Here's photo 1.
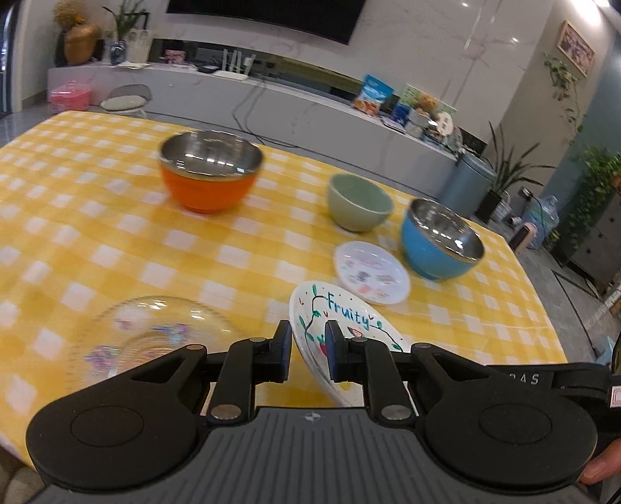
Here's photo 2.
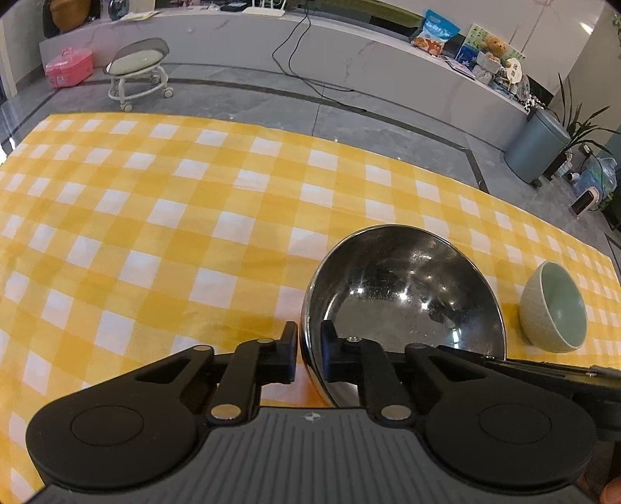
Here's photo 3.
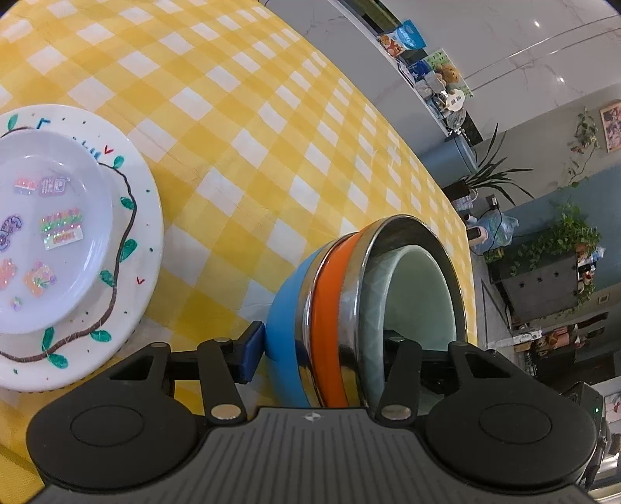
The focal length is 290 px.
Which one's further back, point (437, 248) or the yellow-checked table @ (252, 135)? yellow-checked table @ (252, 135)
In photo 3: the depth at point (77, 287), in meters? 0.090
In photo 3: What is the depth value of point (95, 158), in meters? 0.108
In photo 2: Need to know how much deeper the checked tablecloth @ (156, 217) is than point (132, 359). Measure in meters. 0.060
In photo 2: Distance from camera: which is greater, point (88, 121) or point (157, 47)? point (157, 47)
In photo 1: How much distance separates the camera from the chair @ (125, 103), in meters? 1.052
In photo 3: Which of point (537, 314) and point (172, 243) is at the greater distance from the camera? point (537, 314)
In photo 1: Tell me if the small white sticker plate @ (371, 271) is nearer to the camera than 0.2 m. No
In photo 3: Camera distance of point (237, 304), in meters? 0.166
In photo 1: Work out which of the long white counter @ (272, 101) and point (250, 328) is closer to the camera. point (250, 328)
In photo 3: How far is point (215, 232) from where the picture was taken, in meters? 0.169
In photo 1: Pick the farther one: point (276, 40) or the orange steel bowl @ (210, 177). point (276, 40)
